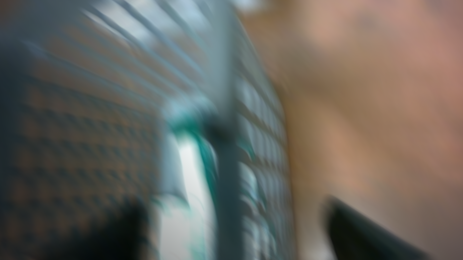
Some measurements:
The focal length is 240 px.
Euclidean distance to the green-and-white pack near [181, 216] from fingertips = 304 millimetres
